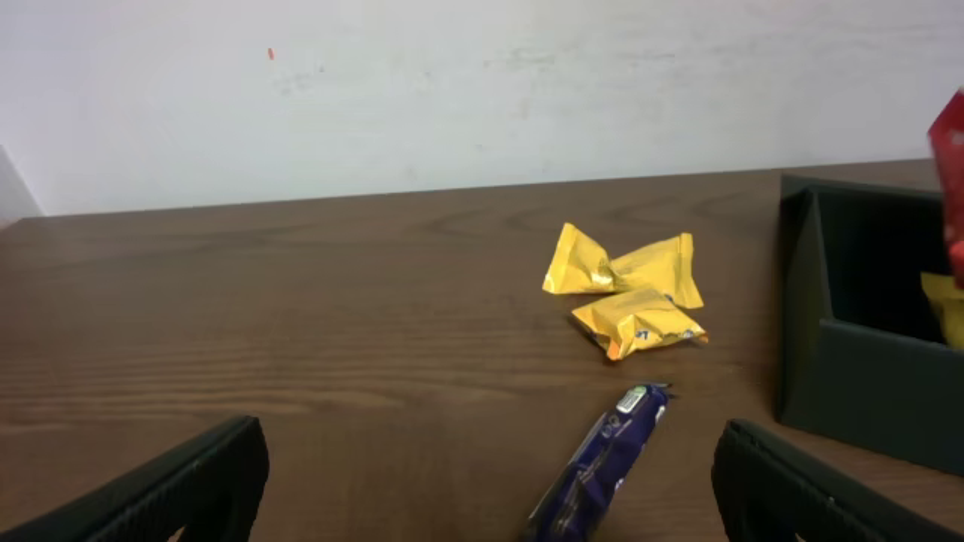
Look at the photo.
(1) Measured from the gripper fingertips, where does the shiny blue plastic snack packet sit? Use centimetres and the camera axes x right, y down, z forward, and give x, y, z.
Solution: (4.1, 7.0, 12.1)
